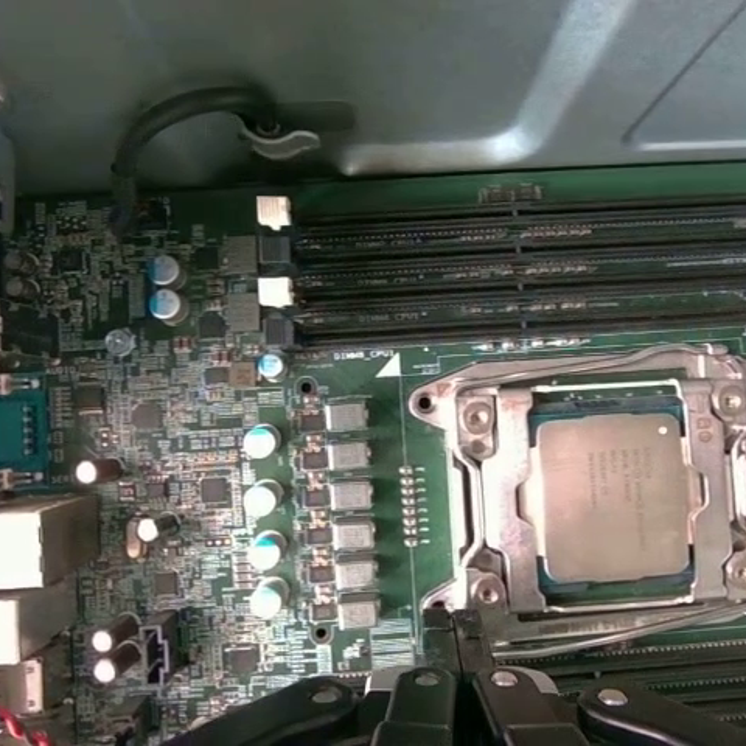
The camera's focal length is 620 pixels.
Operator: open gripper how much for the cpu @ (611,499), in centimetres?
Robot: About 4.3 cm.
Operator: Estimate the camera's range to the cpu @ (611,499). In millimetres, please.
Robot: About 161 mm.
